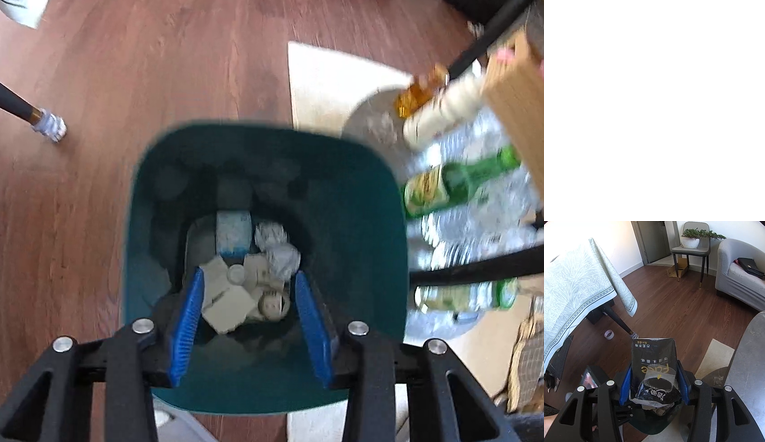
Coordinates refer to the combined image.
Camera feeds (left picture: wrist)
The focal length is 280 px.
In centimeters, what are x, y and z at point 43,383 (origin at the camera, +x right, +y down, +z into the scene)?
(-6.2, 4.8, 4.8)

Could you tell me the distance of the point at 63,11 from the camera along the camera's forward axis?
0.47 m

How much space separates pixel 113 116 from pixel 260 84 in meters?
0.32

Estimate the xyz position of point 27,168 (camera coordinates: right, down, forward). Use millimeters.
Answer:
(-502, -101, 398)

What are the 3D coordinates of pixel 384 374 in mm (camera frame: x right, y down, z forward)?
(31, 41, 62)

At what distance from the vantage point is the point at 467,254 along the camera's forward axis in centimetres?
34.7

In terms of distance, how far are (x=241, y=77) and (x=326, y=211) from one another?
37.0cm

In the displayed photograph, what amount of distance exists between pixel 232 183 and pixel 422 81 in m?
0.35

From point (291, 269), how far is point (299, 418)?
30.0 centimetres

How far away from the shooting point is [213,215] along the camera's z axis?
0.45 meters

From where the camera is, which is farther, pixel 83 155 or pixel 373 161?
pixel 83 155

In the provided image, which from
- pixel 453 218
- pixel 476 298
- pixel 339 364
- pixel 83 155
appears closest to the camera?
pixel 339 364

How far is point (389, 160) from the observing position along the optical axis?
411 mm

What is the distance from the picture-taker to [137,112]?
47.3cm

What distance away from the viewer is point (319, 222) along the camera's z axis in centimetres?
38.1

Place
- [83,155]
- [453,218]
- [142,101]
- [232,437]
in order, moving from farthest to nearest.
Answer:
1. [142,101]
2. [83,155]
3. [232,437]
4. [453,218]

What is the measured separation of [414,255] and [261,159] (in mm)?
291

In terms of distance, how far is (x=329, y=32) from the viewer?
2.048 feet

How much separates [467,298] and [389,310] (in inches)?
6.11

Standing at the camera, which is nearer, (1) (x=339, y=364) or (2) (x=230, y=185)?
(1) (x=339, y=364)

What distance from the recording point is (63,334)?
369mm

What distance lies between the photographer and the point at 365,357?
6.9cm

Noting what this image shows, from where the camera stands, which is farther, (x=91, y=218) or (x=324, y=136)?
(x=91, y=218)
